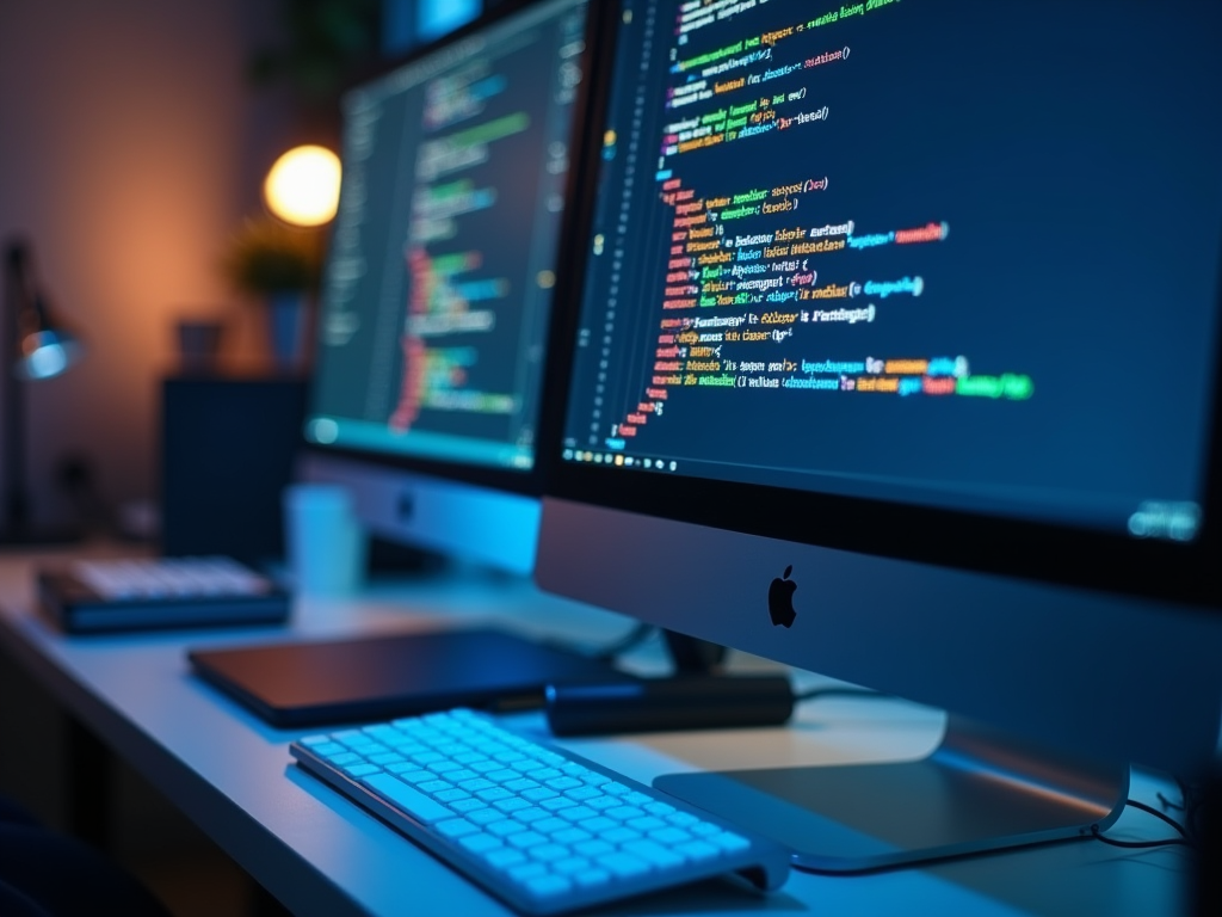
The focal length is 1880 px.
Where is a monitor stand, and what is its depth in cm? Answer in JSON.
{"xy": [918, 800], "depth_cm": 95.5}
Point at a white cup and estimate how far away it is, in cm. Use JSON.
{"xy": [322, 540], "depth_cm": 151.9}
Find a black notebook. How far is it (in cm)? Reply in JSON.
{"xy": [393, 676], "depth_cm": 114.5}
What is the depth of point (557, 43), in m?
1.257
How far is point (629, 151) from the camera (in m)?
1.080
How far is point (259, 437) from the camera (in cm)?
164.6
